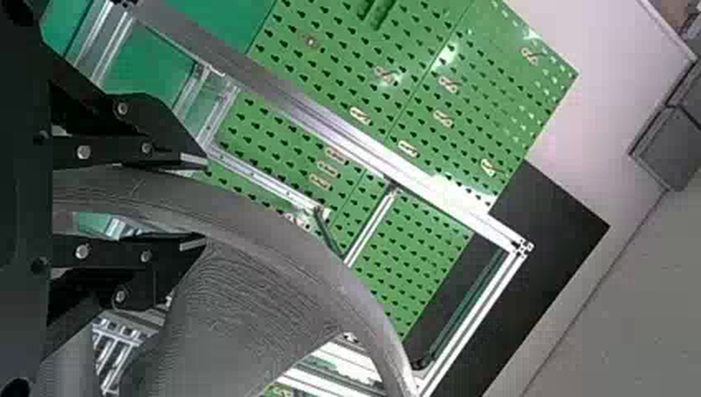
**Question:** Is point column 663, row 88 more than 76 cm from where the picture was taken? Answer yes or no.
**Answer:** Yes

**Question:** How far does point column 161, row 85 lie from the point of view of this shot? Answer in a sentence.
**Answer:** The camera is 52 cm from point column 161, row 85.

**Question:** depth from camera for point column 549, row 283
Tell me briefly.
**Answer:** 158 cm from the camera.

